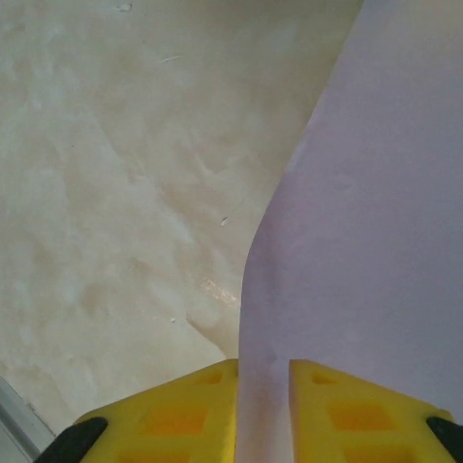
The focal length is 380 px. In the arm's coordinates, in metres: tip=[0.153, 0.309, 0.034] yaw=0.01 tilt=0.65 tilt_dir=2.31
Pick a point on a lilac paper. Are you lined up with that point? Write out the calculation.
Lilac paper: pixel (411, 266)
Where the gripper would land if lowered vertically: (306, 351)
Offset right in the image ≈ 0.030 m
Offset up in the image ≈ 0.027 m
Image right, in the arm's axes = (cos(yaw), sin(yaw)) = (cos(0.01), sin(0.01)) = (1.000, 0.010)
Image up, in the arm's axes = (-sin(yaw), cos(yaw)) = (-0.010, 1.000)
Move = offset right × image right + offset up × image up = 0.030 × (1.000, 0.010) + 0.027 × (-0.010, 1.000) = (0.030, 0.027) m
Goal = tip + move = (0.153, 0.309) + (0.030, 0.027) = (0.183, 0.336) m
Length of the move = √(0.030² + 0.027²) = 0.040 m
Lined up (within 0.02 m)? 0.040 ≥ 0.02, so no
